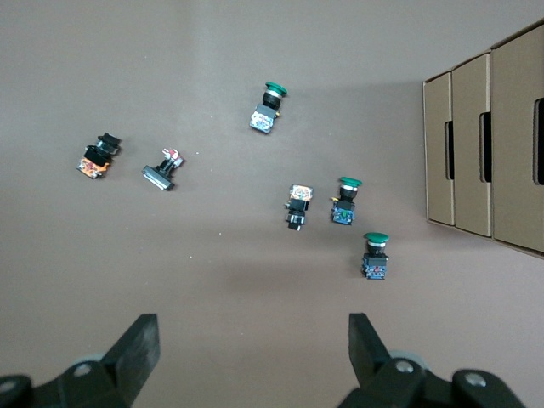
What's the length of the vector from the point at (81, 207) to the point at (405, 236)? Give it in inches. ~22.5in.
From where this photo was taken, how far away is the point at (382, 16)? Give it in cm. ~54.5cm.
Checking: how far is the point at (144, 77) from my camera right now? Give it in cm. ~54.3cm.
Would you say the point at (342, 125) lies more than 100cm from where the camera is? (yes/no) No.
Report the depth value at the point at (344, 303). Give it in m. ~0.600m.
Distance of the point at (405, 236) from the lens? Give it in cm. ~59.0cm.
